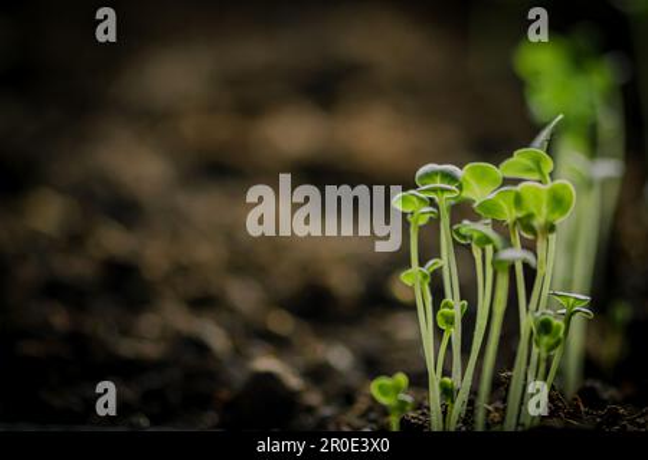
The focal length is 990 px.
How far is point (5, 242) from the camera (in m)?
0.267
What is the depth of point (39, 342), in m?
0.210
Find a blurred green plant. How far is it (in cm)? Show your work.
Pixel: (578, 157)
Opposite edges: (572, 36), (578, 387)
Size in the image = sqrt((578 - 572)**2 + (387 - 36)**2) = 351 px
Physical size ~ 8.5 cm
Distance from the camera = focal length * physical size / size in the image = 990 * 8.5 / 351 = 24.0 cm
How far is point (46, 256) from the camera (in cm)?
25.8
